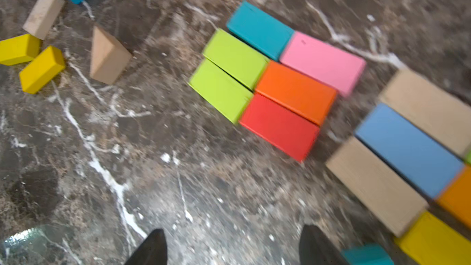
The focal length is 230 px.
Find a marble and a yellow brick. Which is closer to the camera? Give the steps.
Marble: pixel (79, 165), depth: about 26.0 cm
Yellow brick: pixel (48, 64), depth: about 28.7 cm
Comparison: 26.0 < 28.7
Closer to the camera: marble
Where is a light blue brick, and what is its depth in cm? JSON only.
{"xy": [252, 25], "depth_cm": 21.1}
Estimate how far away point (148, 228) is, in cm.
22.1
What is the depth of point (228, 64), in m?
0.211
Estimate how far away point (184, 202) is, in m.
0.215
